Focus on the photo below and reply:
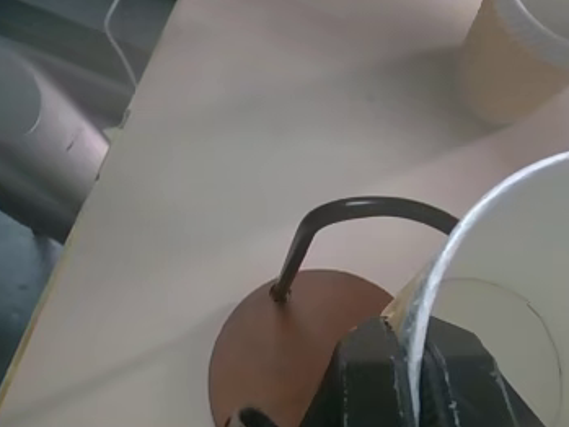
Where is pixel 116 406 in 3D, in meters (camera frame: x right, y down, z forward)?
(-0.073, 0.085, 0.282)

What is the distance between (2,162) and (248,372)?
0.808 ft

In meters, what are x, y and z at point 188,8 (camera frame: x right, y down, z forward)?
(-0.050, -0.107, 0.354)

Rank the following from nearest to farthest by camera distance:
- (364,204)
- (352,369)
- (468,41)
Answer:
(352,369), (364,204), (468,41)

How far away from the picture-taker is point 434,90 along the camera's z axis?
35.6cm

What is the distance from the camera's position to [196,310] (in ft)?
0.983

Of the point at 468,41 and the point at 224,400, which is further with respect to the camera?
the point at 468,41

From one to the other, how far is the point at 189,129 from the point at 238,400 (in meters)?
0.136

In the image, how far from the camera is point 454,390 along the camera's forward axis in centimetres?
6.7

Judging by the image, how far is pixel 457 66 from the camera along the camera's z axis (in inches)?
14.05

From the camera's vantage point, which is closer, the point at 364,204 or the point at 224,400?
the point at 364,204

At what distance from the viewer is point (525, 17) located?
290mm

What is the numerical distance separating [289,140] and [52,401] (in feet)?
0.545

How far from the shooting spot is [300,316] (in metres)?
0.297

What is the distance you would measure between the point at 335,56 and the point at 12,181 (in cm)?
23.6

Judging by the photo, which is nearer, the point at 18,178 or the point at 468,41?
the point at 468,41

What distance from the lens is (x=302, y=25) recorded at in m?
0.360

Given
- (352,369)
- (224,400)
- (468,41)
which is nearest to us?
(352,369)

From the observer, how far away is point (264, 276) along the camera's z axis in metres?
0.308

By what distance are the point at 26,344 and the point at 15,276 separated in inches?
30.36

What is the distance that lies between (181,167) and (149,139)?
2.1 cm

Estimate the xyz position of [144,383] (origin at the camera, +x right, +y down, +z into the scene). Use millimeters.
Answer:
(-62, 76, 286)

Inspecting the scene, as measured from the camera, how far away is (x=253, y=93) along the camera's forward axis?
342mm
